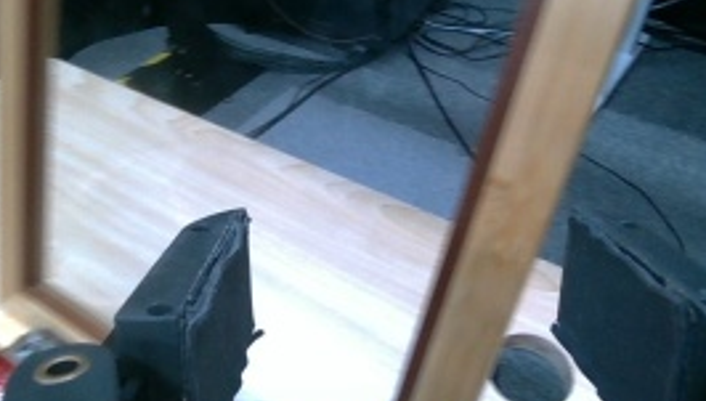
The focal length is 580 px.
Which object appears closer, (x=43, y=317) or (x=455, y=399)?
(x=455, y=399)

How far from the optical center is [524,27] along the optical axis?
141mm

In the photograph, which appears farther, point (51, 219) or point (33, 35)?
point (51, 219)

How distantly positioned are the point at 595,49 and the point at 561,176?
3.1 cm

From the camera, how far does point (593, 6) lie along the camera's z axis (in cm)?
13.3

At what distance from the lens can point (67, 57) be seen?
0.234 meters

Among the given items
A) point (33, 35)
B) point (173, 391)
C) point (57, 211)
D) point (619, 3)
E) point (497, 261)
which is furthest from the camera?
point (57, 211)

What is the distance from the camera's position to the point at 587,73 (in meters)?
0.136

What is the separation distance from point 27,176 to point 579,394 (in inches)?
12.03

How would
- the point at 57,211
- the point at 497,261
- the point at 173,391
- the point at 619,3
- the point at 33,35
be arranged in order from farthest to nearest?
the point at 57,211 > the point at 33,35 > the point at 497,261 > the point at 619,3 > the point at 173,391

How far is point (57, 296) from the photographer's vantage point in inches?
10.51

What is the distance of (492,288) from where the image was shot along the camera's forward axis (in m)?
0.156

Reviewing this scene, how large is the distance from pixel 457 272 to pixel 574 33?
6.8 cm

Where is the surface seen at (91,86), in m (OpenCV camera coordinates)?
(-0.108, -0.047, 0.238)

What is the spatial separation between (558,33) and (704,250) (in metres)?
1.313

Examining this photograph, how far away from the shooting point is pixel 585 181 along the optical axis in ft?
4.553

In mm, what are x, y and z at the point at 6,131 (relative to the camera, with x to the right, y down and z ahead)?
(-147, -29, 244)

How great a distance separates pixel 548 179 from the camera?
145 millimetres

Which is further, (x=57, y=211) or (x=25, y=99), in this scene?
(x=57, y=211)

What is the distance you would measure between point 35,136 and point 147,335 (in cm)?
21.1

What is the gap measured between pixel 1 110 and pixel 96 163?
1.80 inches

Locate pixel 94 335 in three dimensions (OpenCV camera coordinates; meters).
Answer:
(-0.114, 0.060, 0.253)

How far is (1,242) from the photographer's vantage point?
265mm
